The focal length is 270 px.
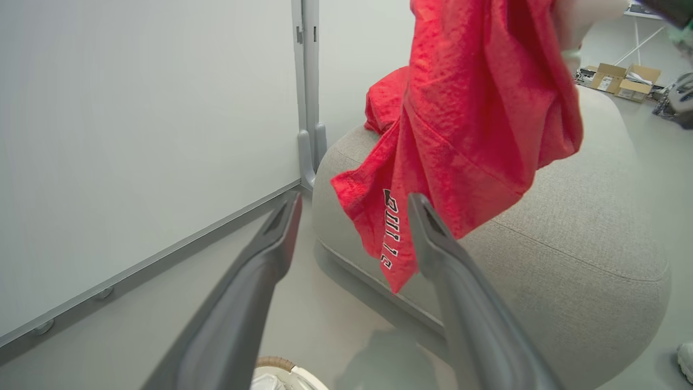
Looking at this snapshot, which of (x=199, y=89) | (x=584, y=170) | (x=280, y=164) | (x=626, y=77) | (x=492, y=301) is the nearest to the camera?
(x=492, y=301)

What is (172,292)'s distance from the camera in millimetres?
580

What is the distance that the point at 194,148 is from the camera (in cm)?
54.7

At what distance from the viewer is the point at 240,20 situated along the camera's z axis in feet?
1.691

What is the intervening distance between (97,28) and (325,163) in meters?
0.403

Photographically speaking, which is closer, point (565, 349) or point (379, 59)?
point (565, 349)

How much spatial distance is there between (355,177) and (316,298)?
47.4 cm

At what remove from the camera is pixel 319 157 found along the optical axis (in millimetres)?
848

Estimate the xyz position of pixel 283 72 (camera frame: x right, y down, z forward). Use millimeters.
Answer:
(-155, -278, 638)

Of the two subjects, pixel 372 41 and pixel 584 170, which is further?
pixel 372 41

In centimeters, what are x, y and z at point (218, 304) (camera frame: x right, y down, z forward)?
(-3.0, 2.8, 6.1)

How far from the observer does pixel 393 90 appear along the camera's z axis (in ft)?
1.464

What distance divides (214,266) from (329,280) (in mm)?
287

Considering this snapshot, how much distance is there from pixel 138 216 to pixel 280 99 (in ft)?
1.325

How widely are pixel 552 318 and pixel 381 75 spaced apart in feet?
2.807

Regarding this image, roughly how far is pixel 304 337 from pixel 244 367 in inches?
21.06

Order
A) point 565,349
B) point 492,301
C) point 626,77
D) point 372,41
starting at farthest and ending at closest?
point 626,77, point 372,41, point 565,349, point 492,301

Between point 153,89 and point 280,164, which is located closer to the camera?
point 153,89

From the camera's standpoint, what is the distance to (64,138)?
380mm

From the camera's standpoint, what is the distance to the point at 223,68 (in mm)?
527

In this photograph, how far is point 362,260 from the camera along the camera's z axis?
503mm

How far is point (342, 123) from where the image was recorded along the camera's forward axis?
89.3 centimetres

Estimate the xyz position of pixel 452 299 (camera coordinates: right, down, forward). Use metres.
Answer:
(0.028, 0.030, 0.070)
